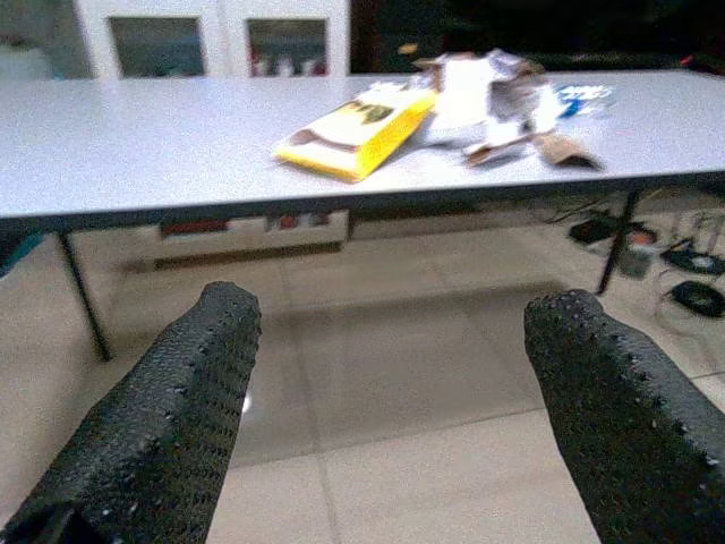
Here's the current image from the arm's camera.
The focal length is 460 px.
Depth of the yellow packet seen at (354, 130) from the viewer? About 51.1 centimeters
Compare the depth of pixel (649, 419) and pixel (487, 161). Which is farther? Pixel (487, 161)
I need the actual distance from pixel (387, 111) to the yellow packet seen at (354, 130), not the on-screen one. About 5.2 centimeters
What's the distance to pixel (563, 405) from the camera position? About 8.8 centimeters
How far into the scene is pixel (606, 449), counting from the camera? About 7.3 centimeters
